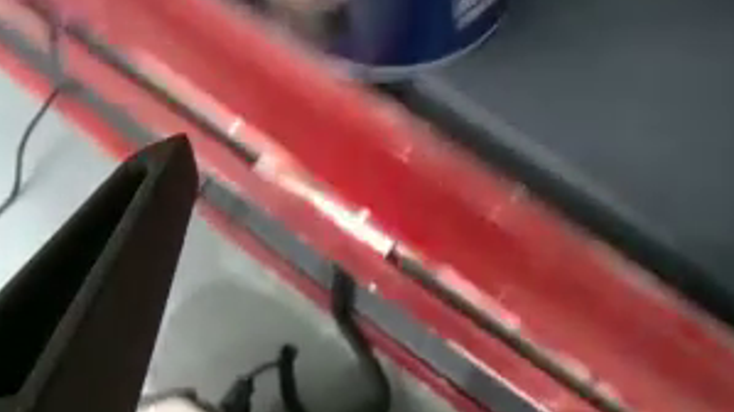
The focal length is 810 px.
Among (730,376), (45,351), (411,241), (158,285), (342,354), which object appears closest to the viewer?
(45,351)

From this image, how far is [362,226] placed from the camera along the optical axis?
21.4 cm

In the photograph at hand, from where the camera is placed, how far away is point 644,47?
18.3 centimetres

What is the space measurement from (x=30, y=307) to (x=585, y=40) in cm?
13.7

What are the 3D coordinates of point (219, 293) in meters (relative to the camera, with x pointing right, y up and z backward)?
(-0.188, -0.114, -1.093)

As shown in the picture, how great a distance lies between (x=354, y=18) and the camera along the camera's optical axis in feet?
0.55

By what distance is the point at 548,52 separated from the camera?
18.6cm

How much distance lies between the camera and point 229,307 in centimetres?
108.4

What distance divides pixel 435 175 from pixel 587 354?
0.182 ft

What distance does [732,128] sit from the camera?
0.17 m

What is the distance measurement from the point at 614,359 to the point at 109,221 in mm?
123

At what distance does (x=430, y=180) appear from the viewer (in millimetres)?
190

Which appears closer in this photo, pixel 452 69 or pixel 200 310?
pixel 452 69

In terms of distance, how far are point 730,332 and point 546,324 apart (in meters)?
0.04

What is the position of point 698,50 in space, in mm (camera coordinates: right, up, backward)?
(77, 36, -181)

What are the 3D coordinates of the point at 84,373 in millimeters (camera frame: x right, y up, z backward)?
(-30, -18, -90)

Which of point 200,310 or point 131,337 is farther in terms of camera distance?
point 200,310

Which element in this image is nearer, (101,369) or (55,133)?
(101,369)

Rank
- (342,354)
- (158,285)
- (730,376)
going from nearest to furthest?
(158,285) → (730,376) → (342,354)

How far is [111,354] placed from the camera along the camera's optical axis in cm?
9.7

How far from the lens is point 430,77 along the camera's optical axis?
0.619ft

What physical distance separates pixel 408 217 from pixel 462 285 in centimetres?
2.2

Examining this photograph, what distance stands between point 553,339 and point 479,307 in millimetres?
20
